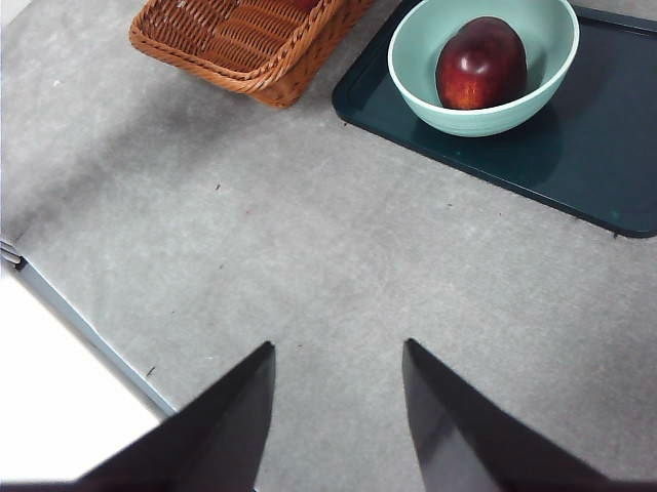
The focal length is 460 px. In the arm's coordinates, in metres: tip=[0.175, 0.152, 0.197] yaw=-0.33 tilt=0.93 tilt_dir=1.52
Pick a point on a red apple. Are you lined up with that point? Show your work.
Red apple: pixel (482, 62)
Where the gripper would land if lowered straight down: (439, 437)
Gap right in the image ≈ 0.058 m
Gap up in the image ≈ 0.214 m
Image right, in the arm's axes = (cos(yaw), sin(yaw)) = (cos(-0.33), sin(-0.33)) = (0.946, -0.324)
Image up, in the arm's axes = (-sin(yaw), cos(yaw)) = (0.324, 0.946)
Move = gap right × image right + gap up × image up = 0.058 × (0.946, -0.324) + 0.214 × (0.324, 0.946) = (0.124, 0.184) m
Target = tip + move = (0.175, 0.152) + (0.124, 0.184) = (0.299, 0.336) m
Length of the move = √(0.124² + 0.184²) = 0.222 m
Lined up (within 0.02 m)? 0.222 ≥ 0.02, so no
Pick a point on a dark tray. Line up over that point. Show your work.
Dark tray: pixel (582, 158)
Where the gripper would land if lowered straight down: (439, 437)
Gap right in the image ≈ 0.112 m
Gap up in the image ≈ 0.169 m
Image right, in the arm's axes = (cos(yaw), sin(yaw)) = (cos(-0.33), sin(-0.33)) = (0.946, -0.324)
Image up, in the arm's axes = (-sin(yaw), cos(yaw)) = (0.324, 0.946)
Move = gap right × image right + gap up × image up = 0.112 × (0.946, -0.324) + 0.169 × (0.324, 0.946) = (0.161, 0.124) m
Target = tip + move = (0.175, 0.152) + (0.161, 0.124) = (0.336, 0.276) m
Length of the move = √(0.161² + 0.124²) = 0.203 m
Already lined up (within 0.02 m)? 0.203 ≥ 0.02, so no
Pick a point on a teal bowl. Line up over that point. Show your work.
Teal bowl: pixel (546, 26)
Where the gripper would land if lowered straight down: (439, 437)
Gap right in the image ≈ 0.104 m
Gap up in the image ≈ 0.250 m
Image right, in the arm's axes = (cos(yaw), sin(yaw)) = (cos(-0.33), sin(-0.33)) = (0.946, -0.324)
Image up, in the arm's axes = (-sin(yaw), cos(yaw)) = (0.324, 0.946)
Move = gap right × image right + gap up × image up = 0.104 × (0.946, -0.324) + 0.250 × (0.324, 0.946) = (0.179, 0.203) m
Target = tip + move = (0.175, 0.152) + (0.179, 0.203) = (0.354, 0.355) m
Length of the move = √(0.179² + 0.203²) = 0.271 m
Already lined up (within 0.02 m)? 0.271 ≥ 0.02, so no
